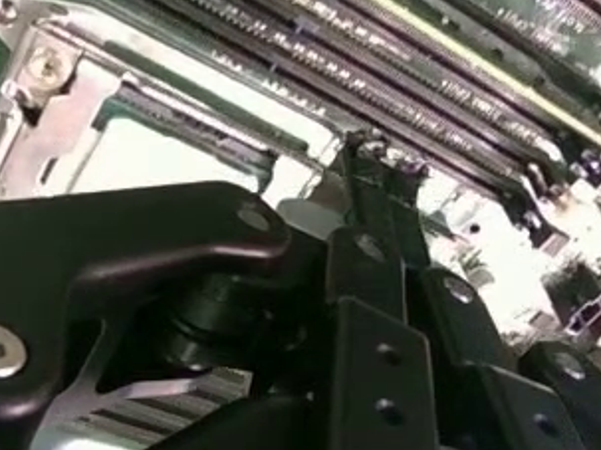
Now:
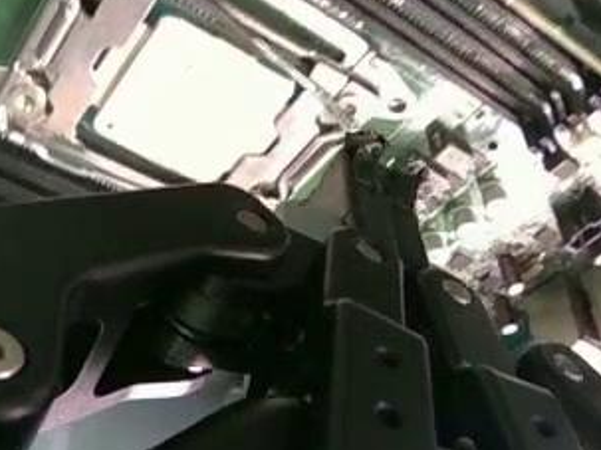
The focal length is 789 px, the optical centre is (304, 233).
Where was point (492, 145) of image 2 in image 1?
[474, 228]
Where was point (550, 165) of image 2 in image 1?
[538, 242]
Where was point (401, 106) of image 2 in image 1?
hidden
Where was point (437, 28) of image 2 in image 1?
[402, 109]
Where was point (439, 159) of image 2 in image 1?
hidden
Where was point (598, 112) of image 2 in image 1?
[580, 180]
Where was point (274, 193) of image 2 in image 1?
hidden
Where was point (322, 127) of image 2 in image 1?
hidden
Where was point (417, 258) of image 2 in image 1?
on the gripper
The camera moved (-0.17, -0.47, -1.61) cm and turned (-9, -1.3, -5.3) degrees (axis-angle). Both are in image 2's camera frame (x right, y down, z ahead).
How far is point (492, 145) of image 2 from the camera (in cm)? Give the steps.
In image 1: (474, 228)
Lens distortion: small
Without the rotation = (474, 228) rotated by (9, 1.3, 5.3) degrees = (501, 120)
Disparity in y = 120 - 145 = -25 px
Pixels from centre = 120 - 233 = -113 px
Depth = (focal length · move down - pixels from centre · move ahead) / disparity = (789 · (-0.47) - (-113) · (-1.61)) / (-25) = (-370.83 - 181.93) / (-25) = -552.76 / (-25) = 22.1 cm
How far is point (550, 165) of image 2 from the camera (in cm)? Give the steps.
In image 1: (538, 242)
Lens distortion: small
Without the rotation = (538, 242) rotated by (9, 1.3, 5.3) degrees = (564, 140)
Disparity in y = 140 - 165 = -25 px
Pixels from centre = 140 - 233 = -93 px
Depth = (focal length · move down - pixels from centre · move ahead) / disparity = (789 · (-0.47) - (-93) · (-1.61)) / (-25) = (-370.83 - 149.73) / (-25) = -520.56 / (-25) = 20.8 cm
